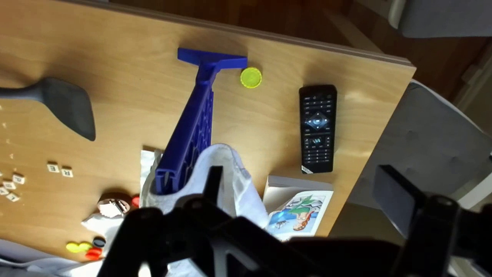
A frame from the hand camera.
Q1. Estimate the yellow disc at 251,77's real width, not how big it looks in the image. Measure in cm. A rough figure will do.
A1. 3 cm

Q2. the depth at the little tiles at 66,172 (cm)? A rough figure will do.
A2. 56 cm

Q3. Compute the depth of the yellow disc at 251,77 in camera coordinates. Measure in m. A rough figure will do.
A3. 0.43 m

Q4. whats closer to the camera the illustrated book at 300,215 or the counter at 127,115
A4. The counter

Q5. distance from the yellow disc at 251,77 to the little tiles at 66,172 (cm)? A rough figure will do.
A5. 42 cm

